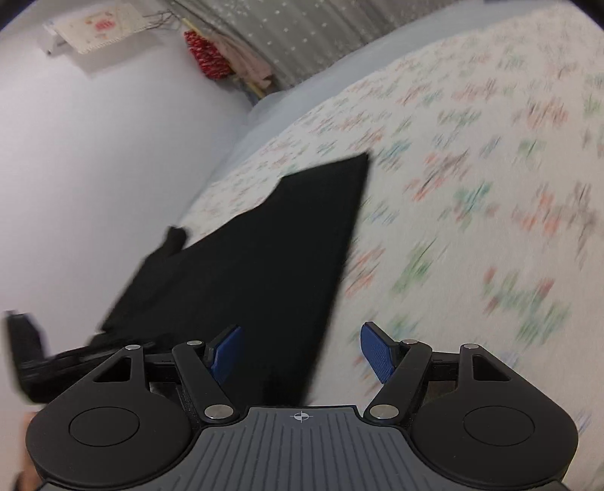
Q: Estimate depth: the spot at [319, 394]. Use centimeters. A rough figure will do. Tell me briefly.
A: The camera is separated from the spot at [319, 394] by 15 centimeters.
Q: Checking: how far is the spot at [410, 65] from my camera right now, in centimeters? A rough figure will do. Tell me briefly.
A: Looking through the camera, the spot at [410, 65] is about 41 centimeters away.
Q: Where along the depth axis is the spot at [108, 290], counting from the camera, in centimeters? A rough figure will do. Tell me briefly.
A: The z-distance from the camera to the spot at [108, 290] is 121 centimeters.
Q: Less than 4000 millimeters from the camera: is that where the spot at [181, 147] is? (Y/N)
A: Y.
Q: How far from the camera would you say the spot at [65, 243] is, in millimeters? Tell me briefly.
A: The spot at [65, 243] appears at a camera distance of 1048 millimeters.
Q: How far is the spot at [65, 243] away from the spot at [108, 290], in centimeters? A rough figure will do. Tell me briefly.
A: A string stretched from the spot at [65, 243] to the spot at [108, 290] would measure 34 centimeters.
